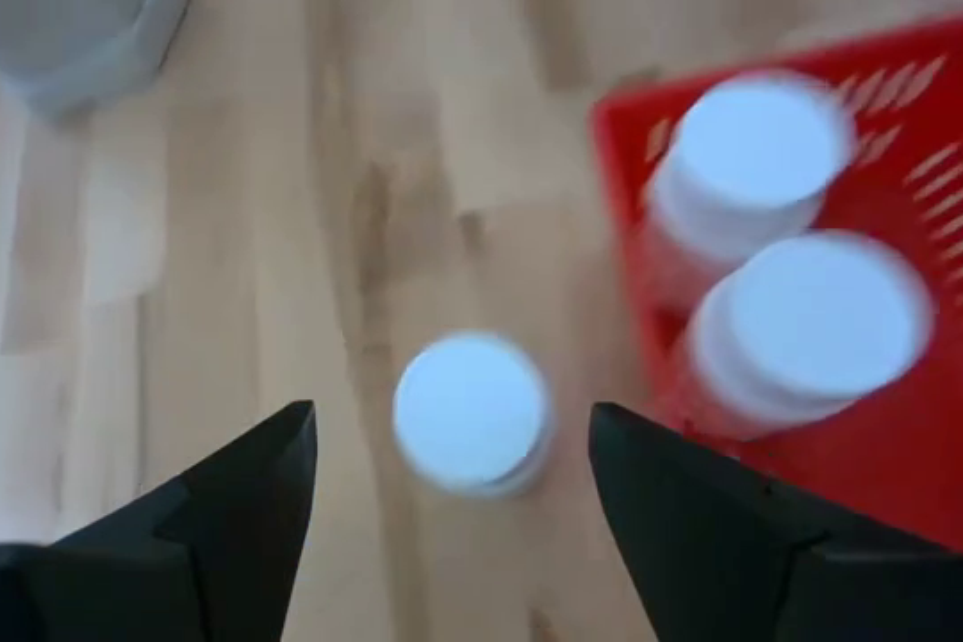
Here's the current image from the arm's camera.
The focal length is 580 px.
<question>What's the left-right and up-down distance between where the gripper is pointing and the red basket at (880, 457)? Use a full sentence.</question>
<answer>In the wrist camera view, aligning the jaws with the red basket takes a move of 0.132 m to the right and 0.040 m down.</answer>
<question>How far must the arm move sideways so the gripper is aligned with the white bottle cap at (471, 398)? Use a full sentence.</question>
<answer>The off-center distance of the white bottle cap at (471, 398) from the gripper centerline is 0.006 m to the right.</answer>
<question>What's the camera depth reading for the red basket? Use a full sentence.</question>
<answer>Along the camera's viewing axis, the red basket is 0.170 m out.</answer>
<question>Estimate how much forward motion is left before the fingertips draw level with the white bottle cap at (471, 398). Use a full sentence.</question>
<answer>Ignoring sideways offset, the white bottle cap at (471, 398) is ahead of the fingertips along the tool axis by 0.025 m.</answer>
